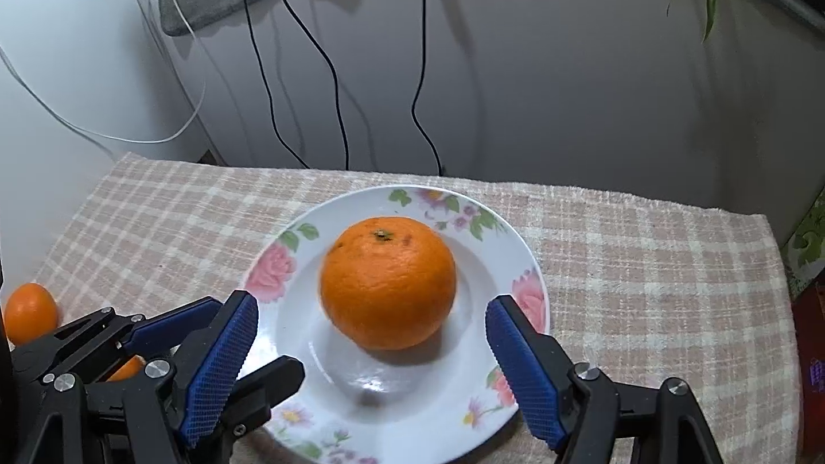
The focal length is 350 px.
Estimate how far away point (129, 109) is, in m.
0.463
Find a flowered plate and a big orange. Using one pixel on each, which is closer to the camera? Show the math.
Flowered plate: at (498, 238), depth ≈ 20.0 cm
Big orange: at (389, 282), depth ≈ 16.0 cm
Compare the depths: 16.0 < 20.0
Closer: big orange
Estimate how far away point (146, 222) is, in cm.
32.8
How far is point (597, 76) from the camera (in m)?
0.322
